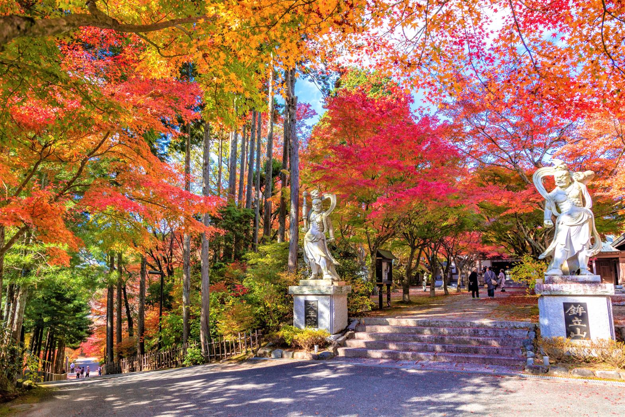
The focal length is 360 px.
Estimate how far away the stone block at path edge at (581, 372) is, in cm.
585.5
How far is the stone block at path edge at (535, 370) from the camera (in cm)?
611.7
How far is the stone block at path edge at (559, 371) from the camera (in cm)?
599.2
